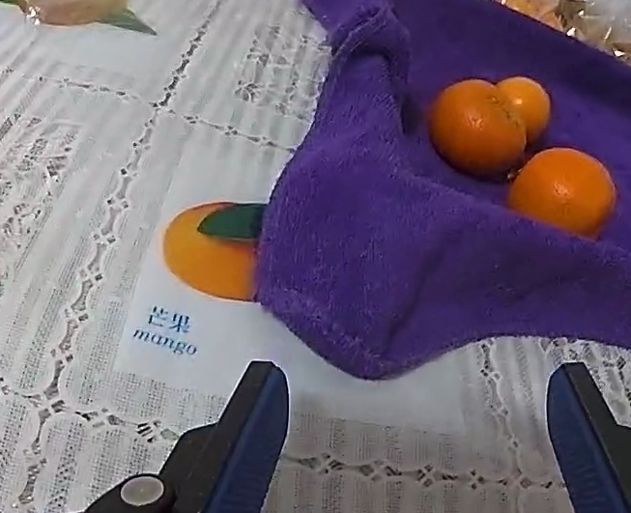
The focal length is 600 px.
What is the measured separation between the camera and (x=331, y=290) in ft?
0.529

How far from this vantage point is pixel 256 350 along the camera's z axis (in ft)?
0.510

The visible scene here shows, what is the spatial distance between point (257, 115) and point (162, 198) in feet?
0.213

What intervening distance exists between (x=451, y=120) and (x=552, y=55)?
154mm

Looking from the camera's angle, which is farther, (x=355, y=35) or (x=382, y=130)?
(x=355, y=35)

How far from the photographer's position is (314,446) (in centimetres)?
14.2

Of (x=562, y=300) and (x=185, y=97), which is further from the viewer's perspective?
(x=185, y=97)

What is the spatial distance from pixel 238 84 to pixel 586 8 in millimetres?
308

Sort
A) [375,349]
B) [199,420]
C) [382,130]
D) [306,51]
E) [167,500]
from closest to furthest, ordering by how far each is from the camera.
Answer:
[167,500] < [199,420] < [375,349] < [382,130] < [306,51]

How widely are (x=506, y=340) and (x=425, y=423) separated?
51mm

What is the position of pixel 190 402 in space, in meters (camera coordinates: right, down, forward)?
(-0.031, 0.035, 0.140)

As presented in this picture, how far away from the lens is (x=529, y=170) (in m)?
0.206

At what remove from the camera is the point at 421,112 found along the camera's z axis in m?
0.262

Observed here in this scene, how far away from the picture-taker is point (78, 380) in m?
0.134

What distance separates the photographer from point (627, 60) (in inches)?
14.60

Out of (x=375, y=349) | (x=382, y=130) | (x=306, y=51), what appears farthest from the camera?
(x=306, y=51)

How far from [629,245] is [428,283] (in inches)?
5.34

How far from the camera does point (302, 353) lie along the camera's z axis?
0.160 m

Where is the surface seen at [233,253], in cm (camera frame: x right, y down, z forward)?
(-2.4, -0.1, 17.4)

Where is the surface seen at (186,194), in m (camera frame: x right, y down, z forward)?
(-0.042, -0.019, 0.186)

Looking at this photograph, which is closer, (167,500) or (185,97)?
(167,500)

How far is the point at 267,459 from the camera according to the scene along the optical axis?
0.342 ft

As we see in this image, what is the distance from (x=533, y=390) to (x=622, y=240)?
11.2 centimetres
